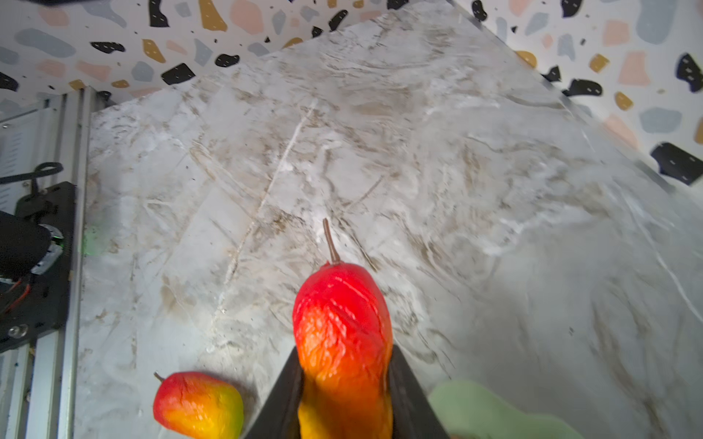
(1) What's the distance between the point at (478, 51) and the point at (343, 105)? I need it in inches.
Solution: Measured point to point, the point at (478, 51) and the point at (343, 105) are 10.4 inches apart.
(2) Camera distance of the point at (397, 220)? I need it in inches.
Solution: The range from the camera to the point at (397, 220) is 12.2 inches.
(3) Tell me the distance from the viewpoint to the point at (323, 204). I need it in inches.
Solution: The camera depth at the point at (323, 204) is 12.8 inches.
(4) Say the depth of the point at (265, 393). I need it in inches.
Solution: From where the picture was taken, the point at (265, 393) is about 9.4 inches away.
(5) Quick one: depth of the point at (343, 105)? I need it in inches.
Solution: The point at (343, 105) is at a depth of 15.8 inches.
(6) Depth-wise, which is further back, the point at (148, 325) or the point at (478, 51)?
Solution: Of the point at (148, 325) and the point at (478, 51), the one sitting further away is the point at (478, 51).
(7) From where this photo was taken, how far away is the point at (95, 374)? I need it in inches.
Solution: The estimated depth of the point at (95, 374) from the camera is 10.0 inches.
